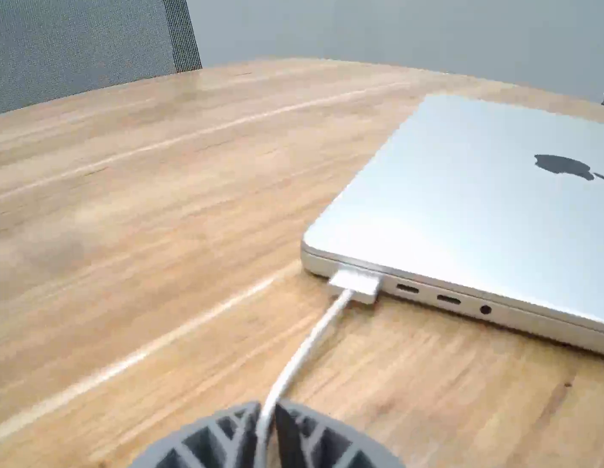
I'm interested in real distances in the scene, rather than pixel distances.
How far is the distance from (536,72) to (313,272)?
2.326 m

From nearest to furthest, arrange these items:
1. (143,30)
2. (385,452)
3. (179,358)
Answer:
(385,452) < (179,358) < (143,30)

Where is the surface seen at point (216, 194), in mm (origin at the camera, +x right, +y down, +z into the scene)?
(-50, -25, 245)

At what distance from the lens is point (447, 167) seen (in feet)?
0.784

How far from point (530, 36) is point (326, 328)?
2.363m

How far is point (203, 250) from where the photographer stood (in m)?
0.191

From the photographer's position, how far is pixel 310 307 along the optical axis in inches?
6.15

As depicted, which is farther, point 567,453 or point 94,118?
point 94,118

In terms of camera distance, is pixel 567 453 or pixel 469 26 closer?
pixel 567 453

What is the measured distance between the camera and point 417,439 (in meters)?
0.108

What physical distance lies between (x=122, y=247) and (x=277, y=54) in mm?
2279

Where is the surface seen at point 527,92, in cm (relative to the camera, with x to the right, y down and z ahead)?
(29.2, -18.8, 54.6)

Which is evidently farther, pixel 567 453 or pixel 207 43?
pixel 207 43

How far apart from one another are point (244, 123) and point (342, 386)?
0.980ft

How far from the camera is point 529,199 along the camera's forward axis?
0.679ft

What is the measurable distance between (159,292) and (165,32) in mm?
809

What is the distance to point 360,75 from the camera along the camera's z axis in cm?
59.6

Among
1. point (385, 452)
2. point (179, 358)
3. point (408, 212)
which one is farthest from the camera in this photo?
point (408, 212)

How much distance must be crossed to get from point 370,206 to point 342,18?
264.5 centimetres

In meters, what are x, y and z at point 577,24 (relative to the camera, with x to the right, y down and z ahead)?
(1.262, -0.977, 1.830)

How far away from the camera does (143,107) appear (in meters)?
0.443

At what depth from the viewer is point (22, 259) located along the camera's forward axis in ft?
0.598

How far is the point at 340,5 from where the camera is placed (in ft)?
8.092
